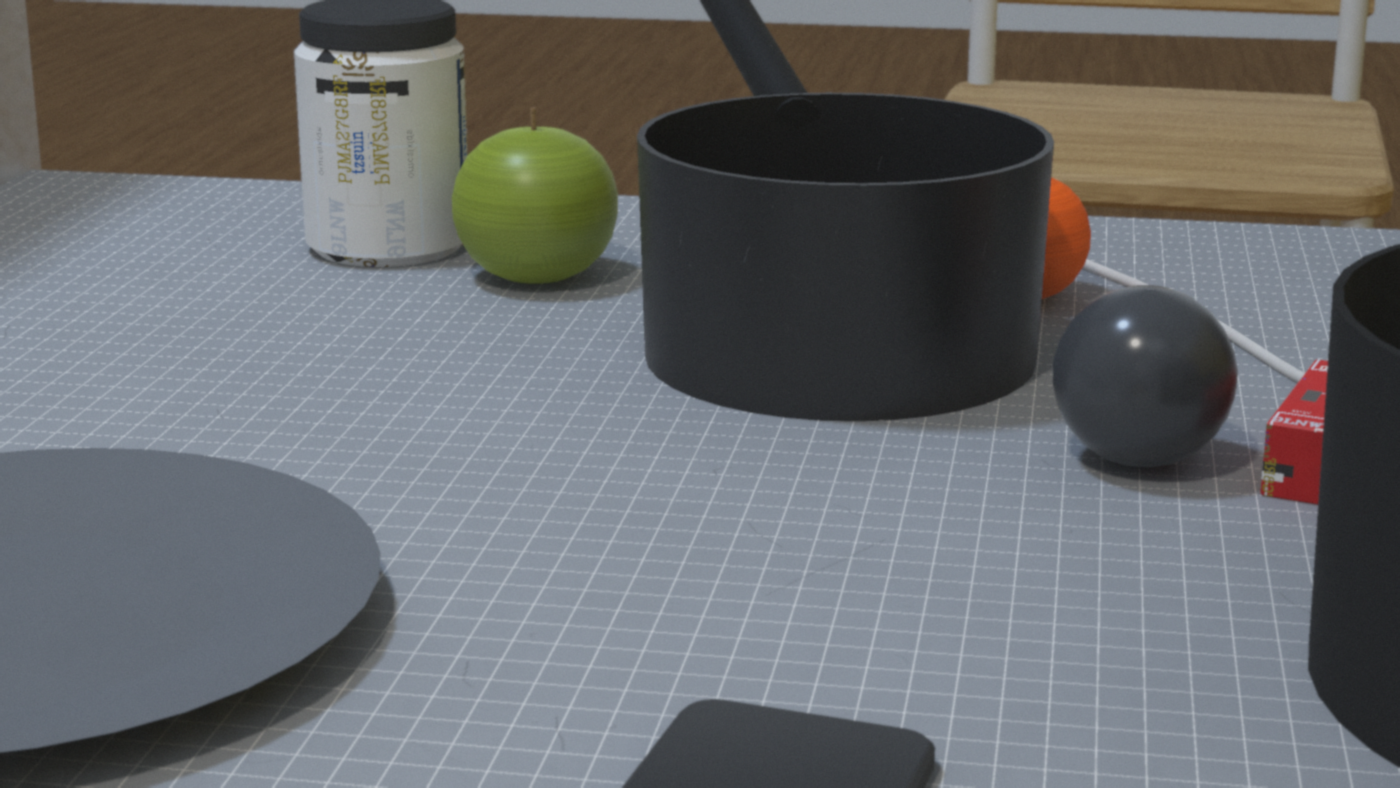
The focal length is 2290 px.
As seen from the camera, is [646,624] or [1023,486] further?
[1023,486]

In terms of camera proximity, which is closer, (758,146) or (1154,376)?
(1154,376)

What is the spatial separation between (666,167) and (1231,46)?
4.481 meters

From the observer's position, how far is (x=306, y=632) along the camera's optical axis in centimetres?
67.5

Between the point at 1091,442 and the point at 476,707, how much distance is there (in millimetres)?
276

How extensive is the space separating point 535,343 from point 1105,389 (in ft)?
0.904

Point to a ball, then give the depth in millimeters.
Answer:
(1145, 376), 806 millimeters

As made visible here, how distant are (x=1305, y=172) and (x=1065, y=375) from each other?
1.336 meters

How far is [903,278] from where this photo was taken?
0.872m

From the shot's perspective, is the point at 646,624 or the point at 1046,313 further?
the point at 1046,313

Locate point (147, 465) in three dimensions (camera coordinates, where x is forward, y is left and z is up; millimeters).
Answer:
(805, 194, -25)

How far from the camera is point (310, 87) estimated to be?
1.074 m

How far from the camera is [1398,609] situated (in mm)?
617

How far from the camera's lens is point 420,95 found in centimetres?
107.0

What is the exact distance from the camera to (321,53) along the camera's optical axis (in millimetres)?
1067

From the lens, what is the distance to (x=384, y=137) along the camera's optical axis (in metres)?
1.069

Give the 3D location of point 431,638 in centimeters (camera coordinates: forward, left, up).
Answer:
(70.5, 8.3, -7.5)

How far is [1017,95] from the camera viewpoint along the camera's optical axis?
2.400 m
